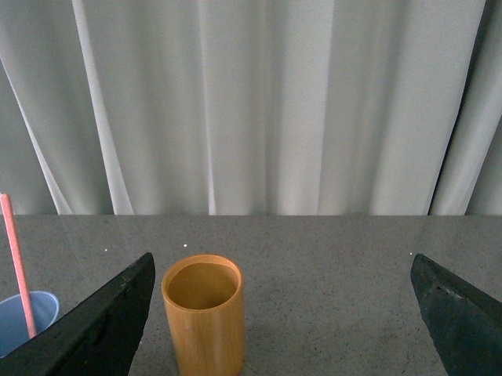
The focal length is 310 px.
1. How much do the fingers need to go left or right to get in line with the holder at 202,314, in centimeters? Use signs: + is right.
-5.1
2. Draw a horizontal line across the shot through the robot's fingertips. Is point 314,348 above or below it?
below
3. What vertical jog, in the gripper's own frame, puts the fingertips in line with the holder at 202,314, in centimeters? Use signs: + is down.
16.2
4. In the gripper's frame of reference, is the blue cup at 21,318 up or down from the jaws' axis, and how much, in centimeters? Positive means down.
21.2
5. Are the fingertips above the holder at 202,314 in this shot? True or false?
true
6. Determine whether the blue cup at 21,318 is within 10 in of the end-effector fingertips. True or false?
false
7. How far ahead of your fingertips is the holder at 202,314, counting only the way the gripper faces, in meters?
0.108
